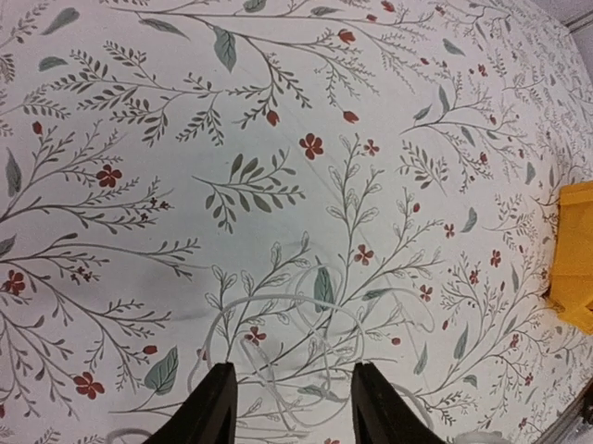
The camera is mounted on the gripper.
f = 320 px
camera range to point 380,274: 21 centimeters.
camera range to point 310,131: 20 centimeters.
camera range to point 114,67: 17 centimeters.
camera range to point 295,49: 21 centimeters.
